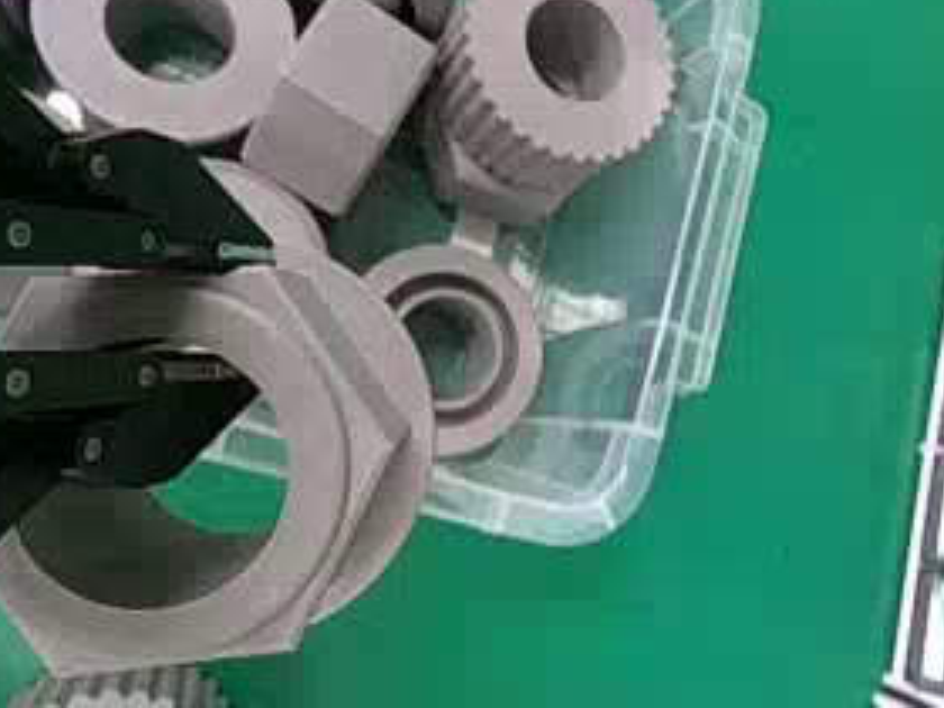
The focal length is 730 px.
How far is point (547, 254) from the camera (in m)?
0.42
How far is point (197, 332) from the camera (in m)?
0.13
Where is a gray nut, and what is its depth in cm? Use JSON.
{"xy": [359, 69], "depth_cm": 29.9}
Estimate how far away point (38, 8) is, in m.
0.29
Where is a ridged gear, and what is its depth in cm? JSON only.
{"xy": [551, 99], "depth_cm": 31.9}
